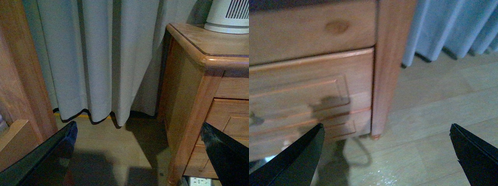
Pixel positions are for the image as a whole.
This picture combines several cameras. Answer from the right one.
depth at pixel [377, 145] (centimetres) = 52.5
depth at pixel [310, 40] (centimetres) = 15.4
depth at pixel [469, 97] (centimetres) = 64.1
depth at pixel [442, 176] (centimetres) = 47.7
depth at pixel [337, 25] (centimetres) = 14.9
depth at pixel [254, 71] (centimetres) = 16.4
